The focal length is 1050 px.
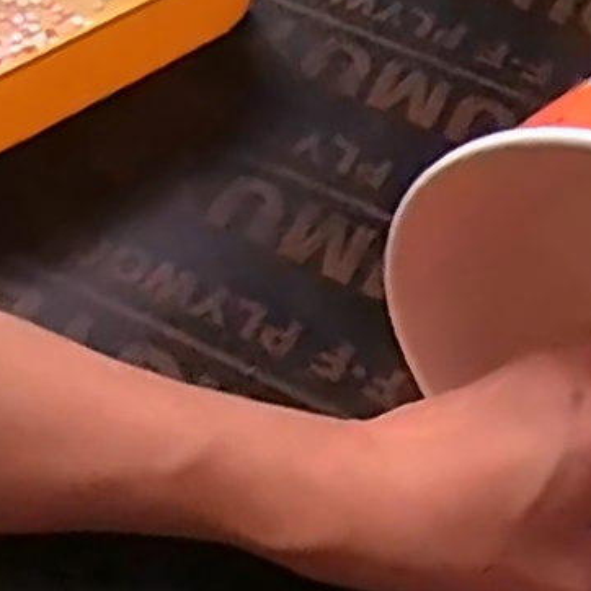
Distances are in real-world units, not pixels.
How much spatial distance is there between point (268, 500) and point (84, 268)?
135 mm

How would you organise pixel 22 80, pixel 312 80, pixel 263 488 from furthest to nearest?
pixel 312 80 → pixel 22 80 → pixel 263 488

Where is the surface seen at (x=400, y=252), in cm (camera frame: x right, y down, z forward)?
(3.3, -1.4, 32.7)

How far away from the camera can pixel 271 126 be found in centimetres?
41.9

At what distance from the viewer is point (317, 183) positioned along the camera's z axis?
1.340 ft

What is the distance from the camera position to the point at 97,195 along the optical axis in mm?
398

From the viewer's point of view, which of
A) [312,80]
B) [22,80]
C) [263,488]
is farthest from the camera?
[312,80]

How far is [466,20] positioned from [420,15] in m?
0.024

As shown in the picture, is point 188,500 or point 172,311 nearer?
point 188,500

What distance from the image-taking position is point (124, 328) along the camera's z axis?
374mm

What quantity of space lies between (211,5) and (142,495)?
0.204 metres

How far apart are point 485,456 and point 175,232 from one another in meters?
0.153

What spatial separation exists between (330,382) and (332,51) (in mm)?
154

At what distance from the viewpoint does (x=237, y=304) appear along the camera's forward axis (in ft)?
1.236

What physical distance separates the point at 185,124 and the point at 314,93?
0.187ft

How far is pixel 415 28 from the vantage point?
45.1cm

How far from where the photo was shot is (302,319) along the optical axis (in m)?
0.377

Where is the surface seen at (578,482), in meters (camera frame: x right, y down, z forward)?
(0.076, 0.050, 0.289)

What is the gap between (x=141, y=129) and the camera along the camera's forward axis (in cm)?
41.1

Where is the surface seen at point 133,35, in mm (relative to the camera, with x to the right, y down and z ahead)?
(-61, -98, 386)

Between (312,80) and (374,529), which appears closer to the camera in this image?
(374,529)

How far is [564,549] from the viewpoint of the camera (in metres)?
0.291

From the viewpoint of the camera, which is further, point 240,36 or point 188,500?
point 240,36
